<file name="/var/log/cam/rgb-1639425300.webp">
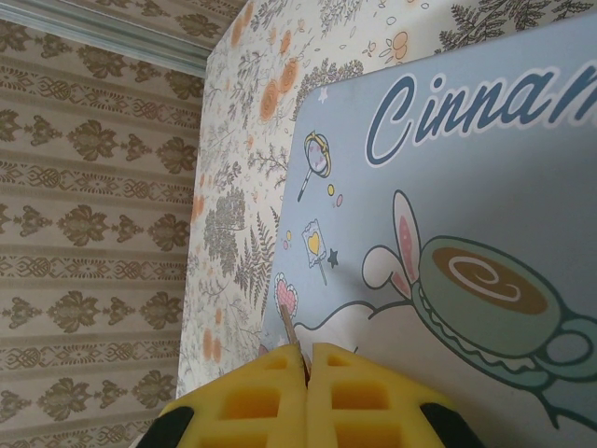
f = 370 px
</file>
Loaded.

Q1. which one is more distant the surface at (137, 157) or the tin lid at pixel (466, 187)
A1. The surface at (137, 157).

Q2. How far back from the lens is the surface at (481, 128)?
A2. 3.0 in.

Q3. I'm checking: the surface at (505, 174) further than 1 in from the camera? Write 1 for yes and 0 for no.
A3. 1

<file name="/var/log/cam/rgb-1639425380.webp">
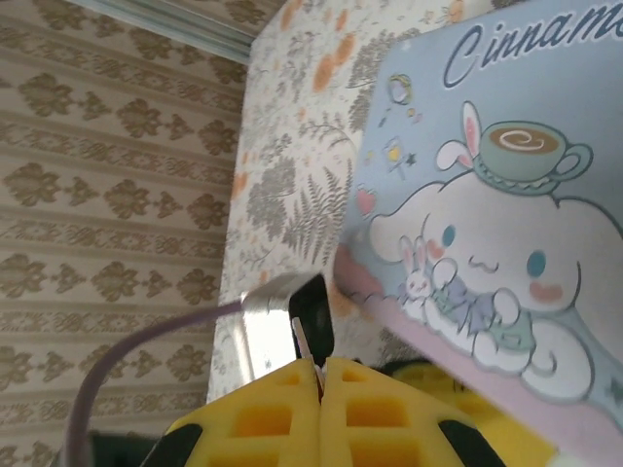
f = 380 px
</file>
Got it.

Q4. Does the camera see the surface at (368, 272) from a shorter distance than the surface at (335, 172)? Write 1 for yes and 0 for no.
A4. 1

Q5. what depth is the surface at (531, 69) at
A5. 4.6 in.

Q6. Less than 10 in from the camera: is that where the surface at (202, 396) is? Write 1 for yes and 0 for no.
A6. 0

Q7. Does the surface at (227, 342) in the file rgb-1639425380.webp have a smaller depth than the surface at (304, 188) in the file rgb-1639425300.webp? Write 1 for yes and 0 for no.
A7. 0

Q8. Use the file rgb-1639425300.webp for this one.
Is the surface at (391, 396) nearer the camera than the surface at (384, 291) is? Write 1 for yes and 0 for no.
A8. 1

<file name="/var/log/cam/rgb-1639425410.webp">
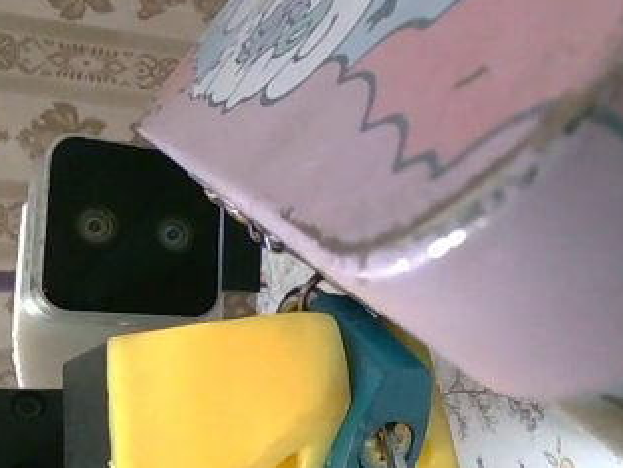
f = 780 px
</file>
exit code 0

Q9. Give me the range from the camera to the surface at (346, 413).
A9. 4.1 in.

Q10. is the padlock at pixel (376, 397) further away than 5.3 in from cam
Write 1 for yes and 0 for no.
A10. 0

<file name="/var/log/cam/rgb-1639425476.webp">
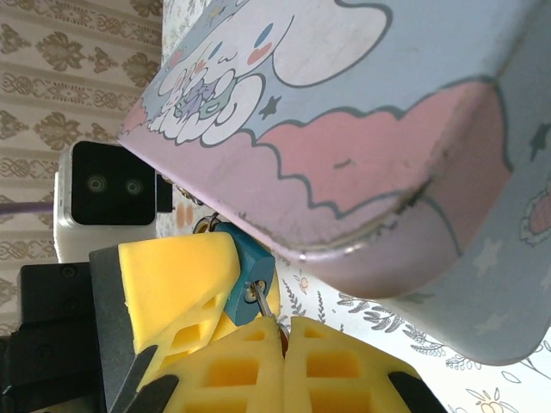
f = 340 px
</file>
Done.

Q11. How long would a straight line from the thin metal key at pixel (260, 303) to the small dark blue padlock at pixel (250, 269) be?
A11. 0.6 in.

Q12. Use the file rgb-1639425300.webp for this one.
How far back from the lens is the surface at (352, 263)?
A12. 4.2 in.

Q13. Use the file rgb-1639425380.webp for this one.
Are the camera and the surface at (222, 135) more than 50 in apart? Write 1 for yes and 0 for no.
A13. 0

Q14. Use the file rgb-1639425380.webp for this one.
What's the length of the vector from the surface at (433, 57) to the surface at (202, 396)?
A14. 28.6 in.

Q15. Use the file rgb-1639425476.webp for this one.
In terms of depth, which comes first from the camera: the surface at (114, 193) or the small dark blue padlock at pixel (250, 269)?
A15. The small dark blue padlock at pixel (250, 269).

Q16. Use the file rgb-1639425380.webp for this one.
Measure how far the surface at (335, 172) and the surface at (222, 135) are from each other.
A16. 17.0 in.

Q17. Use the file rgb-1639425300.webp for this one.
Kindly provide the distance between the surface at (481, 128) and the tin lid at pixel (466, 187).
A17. 0.5 in.

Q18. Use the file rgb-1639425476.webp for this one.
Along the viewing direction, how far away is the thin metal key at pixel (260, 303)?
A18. 4.3 in.

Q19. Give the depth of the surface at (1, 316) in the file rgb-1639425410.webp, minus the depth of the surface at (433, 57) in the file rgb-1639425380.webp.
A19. 21.0 in.

